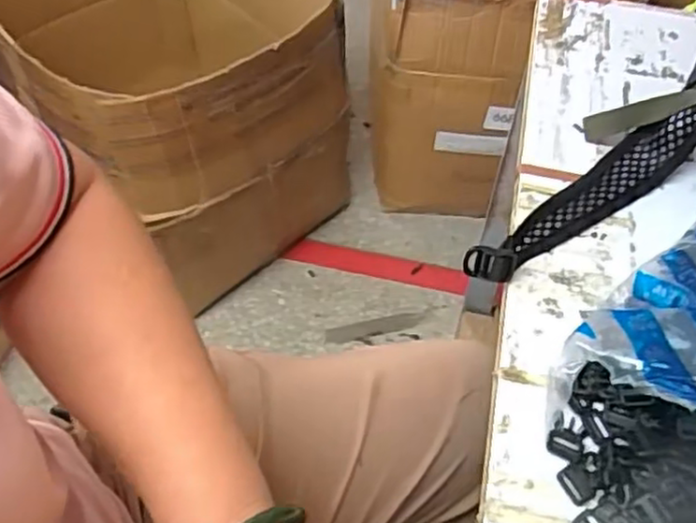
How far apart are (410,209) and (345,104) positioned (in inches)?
12.74

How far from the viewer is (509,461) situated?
41.9 cm

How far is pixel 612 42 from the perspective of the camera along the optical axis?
2.124ft

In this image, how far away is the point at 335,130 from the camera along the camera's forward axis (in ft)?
3.95

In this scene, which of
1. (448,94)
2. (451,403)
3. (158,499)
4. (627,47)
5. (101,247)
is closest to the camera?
(158,499)

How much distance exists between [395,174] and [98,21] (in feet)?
2.75

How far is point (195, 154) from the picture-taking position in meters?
1.03

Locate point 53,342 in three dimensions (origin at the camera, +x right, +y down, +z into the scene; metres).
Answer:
(-0.136, 0.037, 0.326)

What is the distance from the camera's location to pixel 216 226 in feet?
3.86

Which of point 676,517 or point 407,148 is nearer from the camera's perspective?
point 676,517

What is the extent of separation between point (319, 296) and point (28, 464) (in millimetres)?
1086

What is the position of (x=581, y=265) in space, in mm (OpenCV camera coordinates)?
(174, 3, 502)

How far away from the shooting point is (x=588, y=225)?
1.705 ft

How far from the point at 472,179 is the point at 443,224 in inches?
5.64

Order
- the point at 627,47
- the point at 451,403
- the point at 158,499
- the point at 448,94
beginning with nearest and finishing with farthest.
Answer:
the point at 158,499, the point at 451,403, the point at 627,47, the point at 448,94

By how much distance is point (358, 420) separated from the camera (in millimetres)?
520

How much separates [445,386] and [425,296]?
803mm

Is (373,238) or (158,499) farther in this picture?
(373,238)

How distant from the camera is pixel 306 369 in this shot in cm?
55.8

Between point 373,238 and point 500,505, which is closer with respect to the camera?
point 500,505

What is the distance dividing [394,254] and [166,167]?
1.774 feet

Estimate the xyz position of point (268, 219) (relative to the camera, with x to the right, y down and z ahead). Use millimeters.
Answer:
(-146, -78, 1253)

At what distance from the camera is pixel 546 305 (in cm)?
48.1
